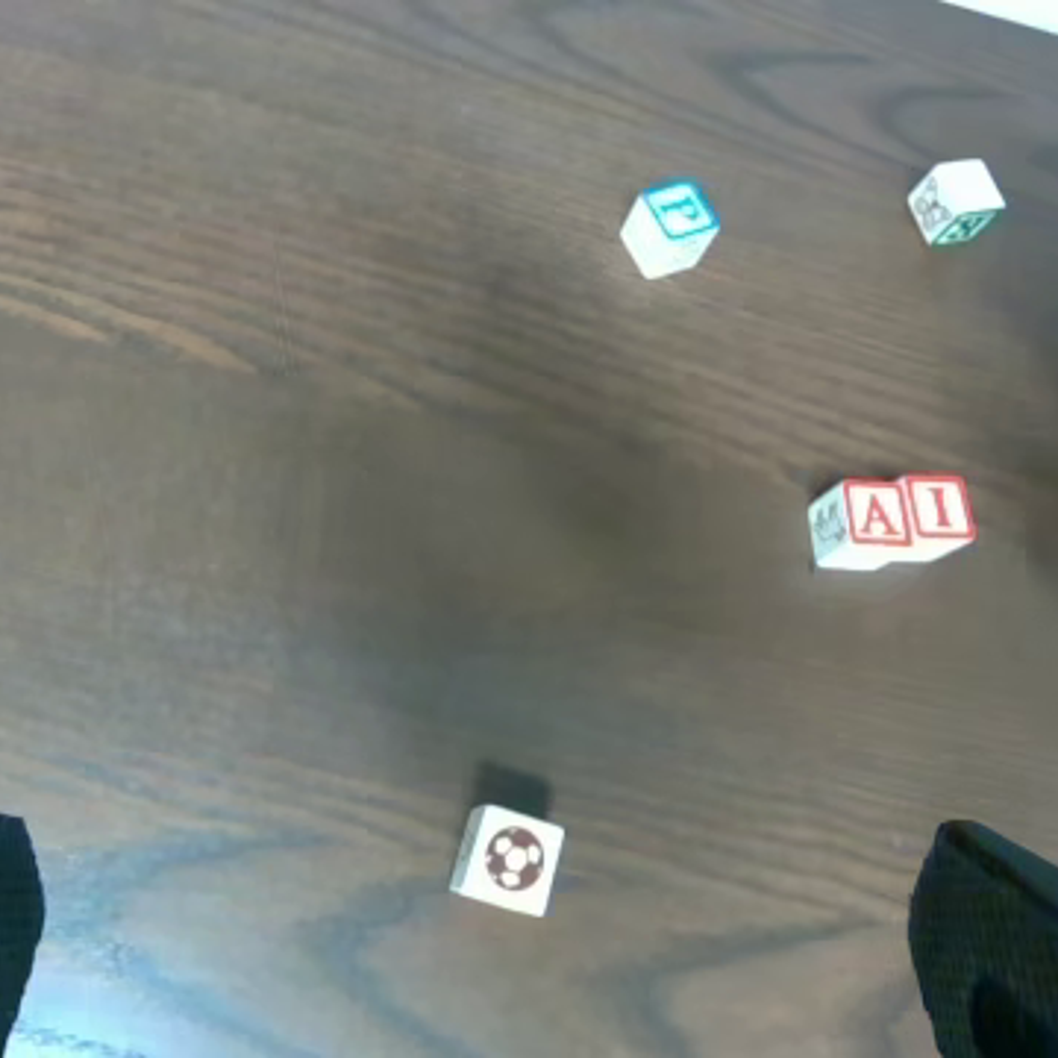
Once the picture is rotated 180 degrees, which would have the smaller top-origin y pixel value, the block at (509, 841) or the cube at (953, 201)? Answer: the block
To make the cube at (953, 201) bump the block at (509, 841) by a sideways shove, should the shove go leftward or rightward, as the camera sees it? Answer: leftward
Suppose something hits the block at (509, 841) on the side next to the cube at (953, 201). Does the block at (509, 841) move left or right in the image? Answer: left
Rotating the picture 90 degrees counterclockwise, which would sit farther left, the block at (509, 841) or the cube at (953, 201)? Answer: the cube
